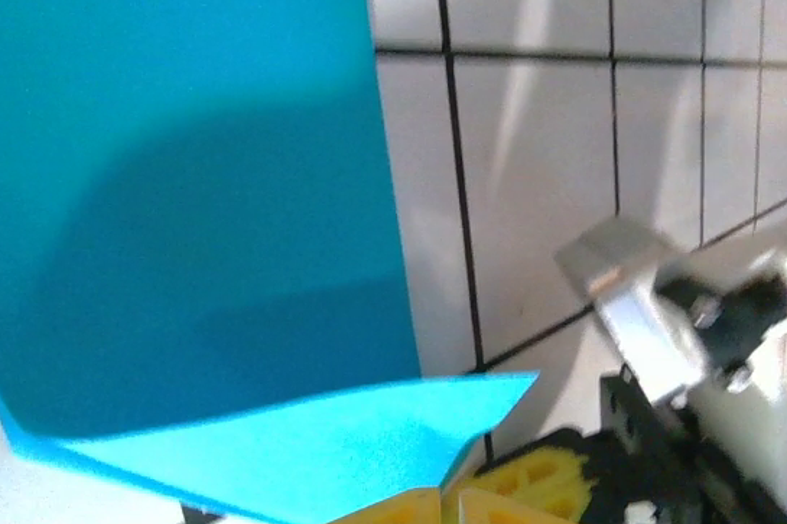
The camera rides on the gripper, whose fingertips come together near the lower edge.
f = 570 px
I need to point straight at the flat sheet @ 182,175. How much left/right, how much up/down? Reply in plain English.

You point straight at the flat sheet @ 182,175 after moving 2.1 inches to the left and 1.8 inches up.

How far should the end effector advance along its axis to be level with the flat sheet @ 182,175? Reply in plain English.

For the fingertips to be even with the flat sheet @ 182,175, the arm must advance 1.9 inches.

